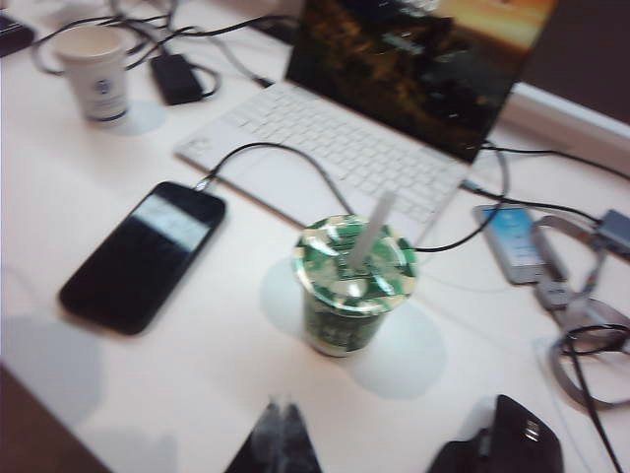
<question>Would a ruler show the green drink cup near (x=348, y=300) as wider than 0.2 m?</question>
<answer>no</answer>
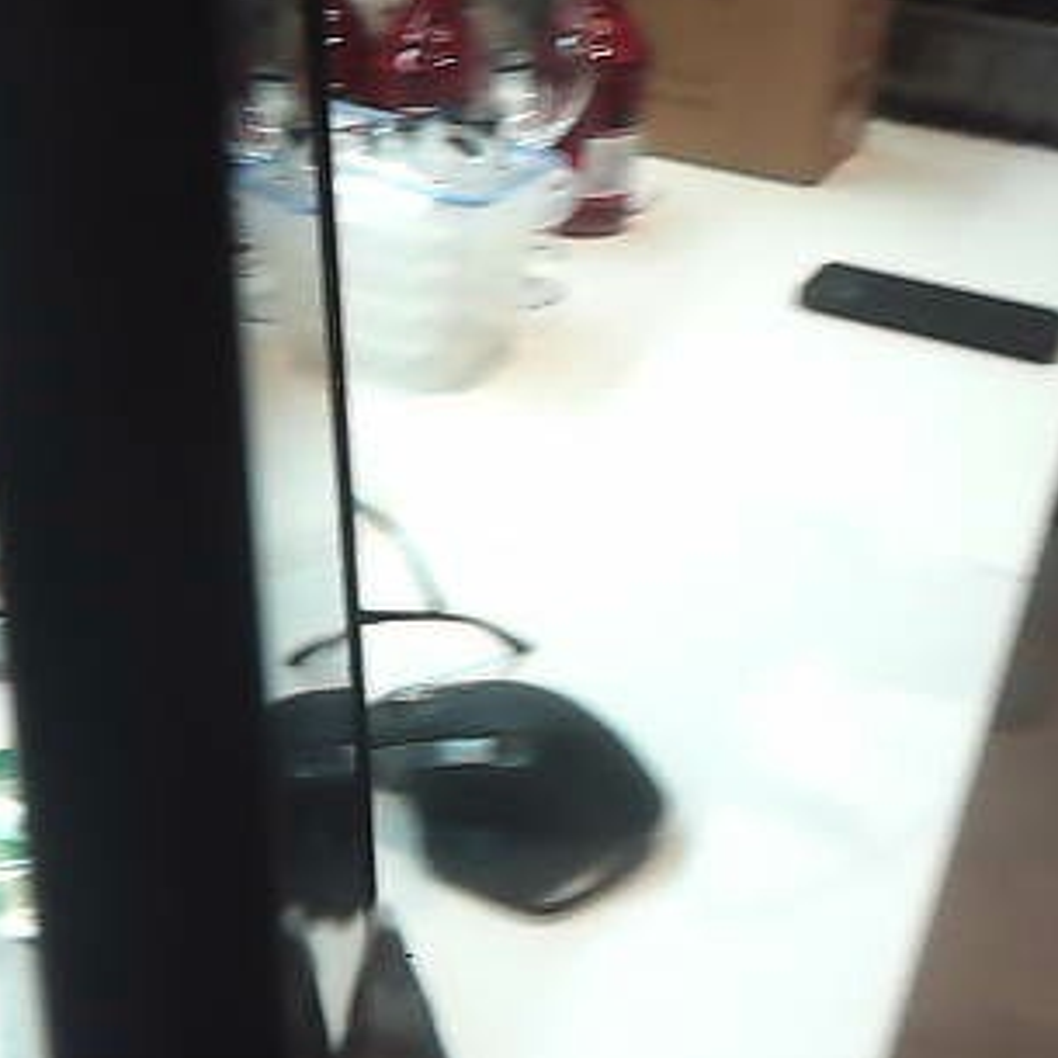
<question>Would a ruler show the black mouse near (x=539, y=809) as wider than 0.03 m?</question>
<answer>yes</answer>
